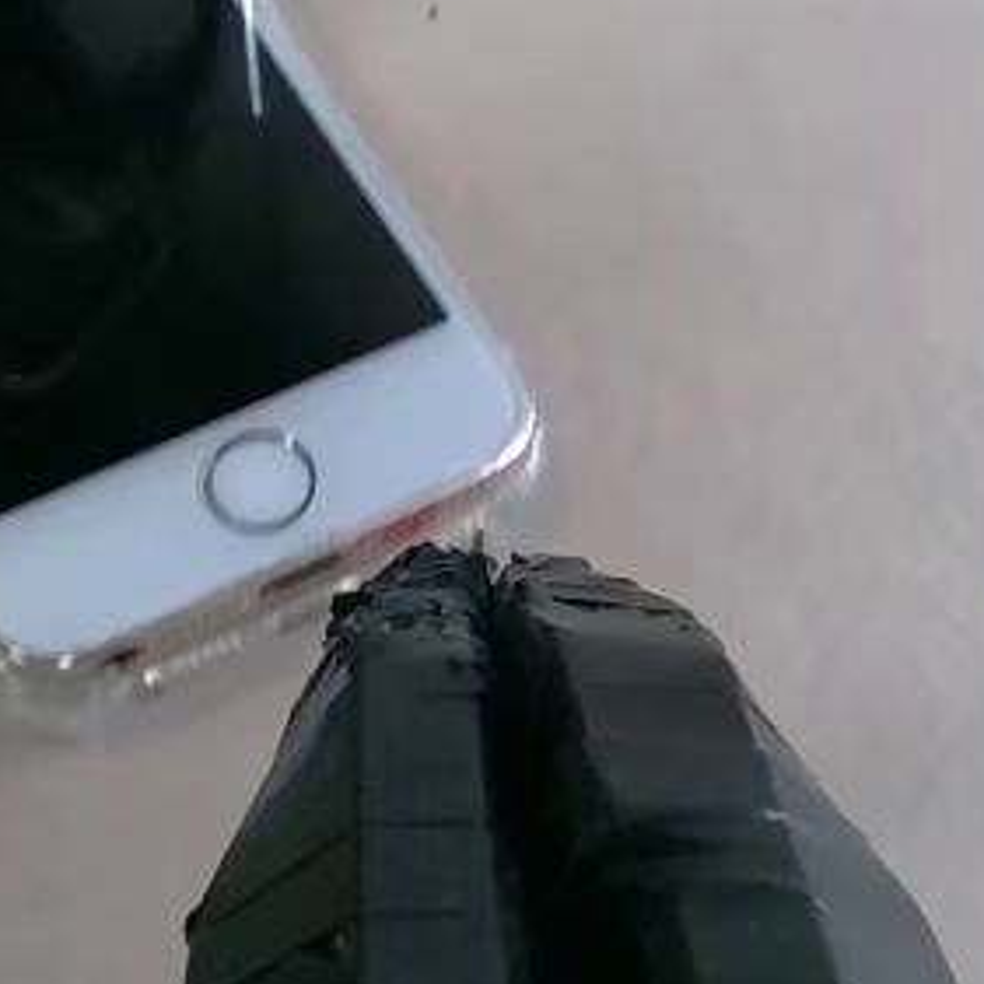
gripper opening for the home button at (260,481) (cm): 1.1
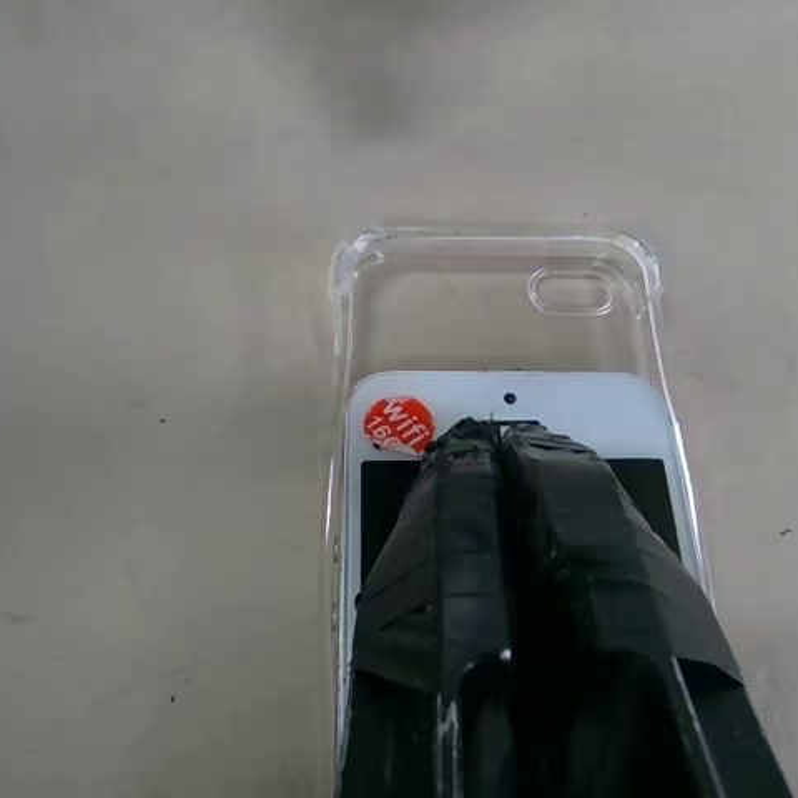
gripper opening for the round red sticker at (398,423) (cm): 1.1
